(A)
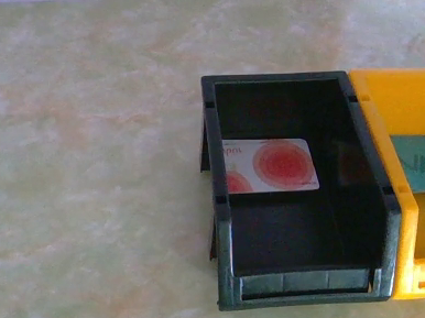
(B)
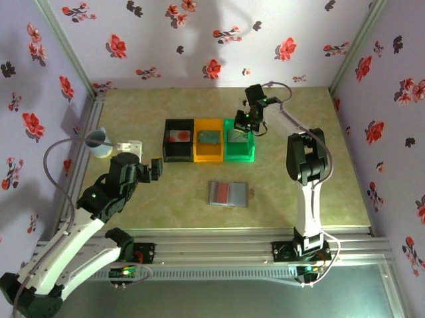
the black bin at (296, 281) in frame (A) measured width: 5 inches.
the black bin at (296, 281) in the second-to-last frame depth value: 12 inches.
